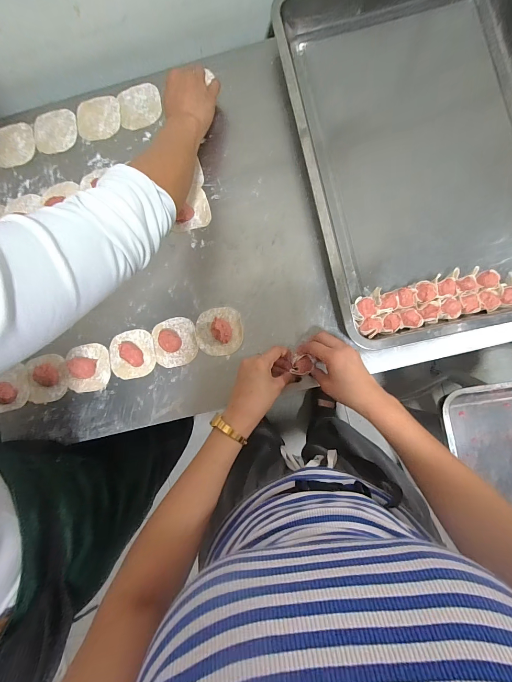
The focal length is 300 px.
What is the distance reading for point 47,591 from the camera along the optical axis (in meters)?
0.350

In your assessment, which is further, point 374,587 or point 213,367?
point 213,367

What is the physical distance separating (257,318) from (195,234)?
0.181m

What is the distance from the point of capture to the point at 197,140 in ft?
1.435

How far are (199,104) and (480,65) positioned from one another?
0.492m

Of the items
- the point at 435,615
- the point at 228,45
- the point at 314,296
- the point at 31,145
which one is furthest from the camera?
the point at 228,45

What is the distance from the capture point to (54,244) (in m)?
0.243

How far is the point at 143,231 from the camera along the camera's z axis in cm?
31.6

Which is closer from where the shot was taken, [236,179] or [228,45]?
[236,179]

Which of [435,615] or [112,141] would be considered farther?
[112,141]

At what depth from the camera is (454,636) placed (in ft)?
0.493

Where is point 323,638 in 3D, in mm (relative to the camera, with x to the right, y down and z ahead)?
(35, 152, 154)

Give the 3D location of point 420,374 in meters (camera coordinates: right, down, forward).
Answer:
(0.693, 0.140, 1.266)

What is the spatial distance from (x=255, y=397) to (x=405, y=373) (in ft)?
3.619

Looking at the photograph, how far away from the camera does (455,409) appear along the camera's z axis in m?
0.784

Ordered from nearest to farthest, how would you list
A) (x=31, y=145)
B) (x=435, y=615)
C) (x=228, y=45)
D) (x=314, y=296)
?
1. (x=435, y=615)
2. (x=314, y=296)
3. (x=31, y=145)
4. (x=228, y=45)

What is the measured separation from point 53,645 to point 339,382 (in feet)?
1.506

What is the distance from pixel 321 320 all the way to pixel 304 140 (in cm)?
27.8

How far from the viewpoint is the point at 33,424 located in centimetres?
50.5

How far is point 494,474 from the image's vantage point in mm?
765

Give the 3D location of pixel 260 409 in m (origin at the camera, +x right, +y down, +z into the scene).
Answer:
(0.007, 0.091, 0.399)

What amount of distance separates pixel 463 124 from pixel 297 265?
1.409 feet

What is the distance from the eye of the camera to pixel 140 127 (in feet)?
1.739
